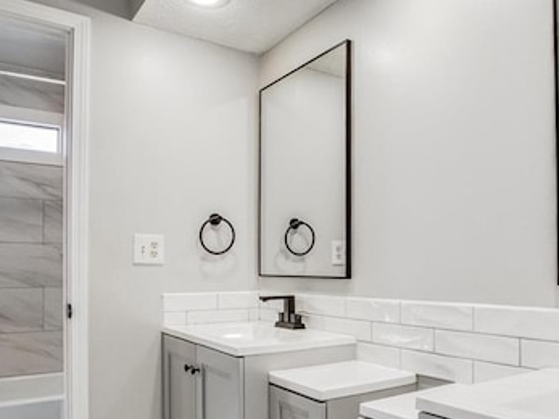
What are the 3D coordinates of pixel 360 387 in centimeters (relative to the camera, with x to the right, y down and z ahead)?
(24, 53, 148)

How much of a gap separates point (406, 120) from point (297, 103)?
2.28 feet

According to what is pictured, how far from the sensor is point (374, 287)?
6.10ft

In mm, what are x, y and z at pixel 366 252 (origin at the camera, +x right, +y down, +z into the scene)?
(330, 161, 1917)

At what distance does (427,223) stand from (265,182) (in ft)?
3.50

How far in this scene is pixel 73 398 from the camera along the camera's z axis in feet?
7.11

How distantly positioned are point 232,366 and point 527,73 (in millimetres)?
1250

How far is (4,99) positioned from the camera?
377 cm

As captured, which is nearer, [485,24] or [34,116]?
[485,24]

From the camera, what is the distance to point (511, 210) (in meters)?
1.39

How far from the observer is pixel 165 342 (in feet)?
7.60

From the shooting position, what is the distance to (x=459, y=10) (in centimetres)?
161

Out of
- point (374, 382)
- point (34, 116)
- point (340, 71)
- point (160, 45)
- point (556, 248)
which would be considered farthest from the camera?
point (34, 116)

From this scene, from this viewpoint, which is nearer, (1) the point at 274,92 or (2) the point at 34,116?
(1) the point at 274,92

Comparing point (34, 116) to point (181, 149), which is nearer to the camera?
point (181, 149)

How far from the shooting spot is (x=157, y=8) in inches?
91.0

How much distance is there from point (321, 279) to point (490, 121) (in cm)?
97

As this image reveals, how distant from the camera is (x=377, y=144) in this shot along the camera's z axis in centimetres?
190

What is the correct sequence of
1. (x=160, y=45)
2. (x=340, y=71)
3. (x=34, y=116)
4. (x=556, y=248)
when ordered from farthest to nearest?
1. (x=34, y=116)
2. (x=160, y=45)
3. (x=340, y=71)
4. (x=556, y=248)

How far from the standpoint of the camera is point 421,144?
1707 millimetres

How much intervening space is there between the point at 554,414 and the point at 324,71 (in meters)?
1.61

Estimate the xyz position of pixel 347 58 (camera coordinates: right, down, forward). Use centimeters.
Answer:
(27, -58, 207)

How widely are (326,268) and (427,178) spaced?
0.62m
